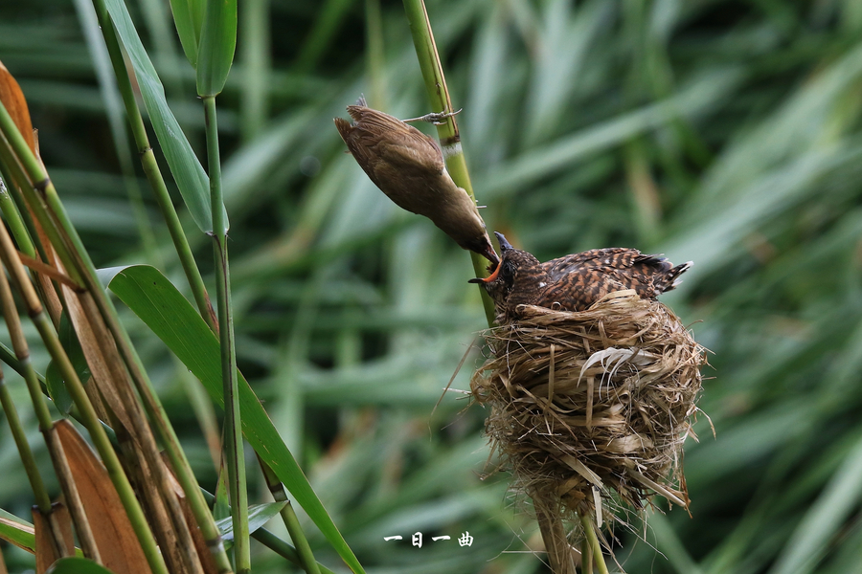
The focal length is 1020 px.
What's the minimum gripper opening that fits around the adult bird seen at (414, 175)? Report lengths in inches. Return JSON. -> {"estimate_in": 1.8}
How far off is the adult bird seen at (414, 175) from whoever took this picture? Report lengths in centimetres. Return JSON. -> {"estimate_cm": 47.6}
